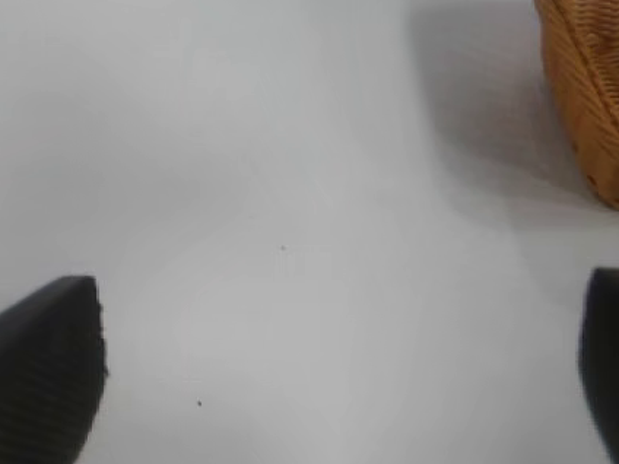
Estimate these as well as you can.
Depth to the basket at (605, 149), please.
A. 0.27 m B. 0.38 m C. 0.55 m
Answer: B
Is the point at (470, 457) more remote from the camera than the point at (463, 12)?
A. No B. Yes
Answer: A
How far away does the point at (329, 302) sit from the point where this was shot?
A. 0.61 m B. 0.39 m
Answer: B
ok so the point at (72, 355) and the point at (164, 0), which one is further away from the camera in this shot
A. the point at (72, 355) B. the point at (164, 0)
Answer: B
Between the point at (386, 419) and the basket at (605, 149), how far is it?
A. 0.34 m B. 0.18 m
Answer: B
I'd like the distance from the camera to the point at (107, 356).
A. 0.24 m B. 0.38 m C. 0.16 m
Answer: B
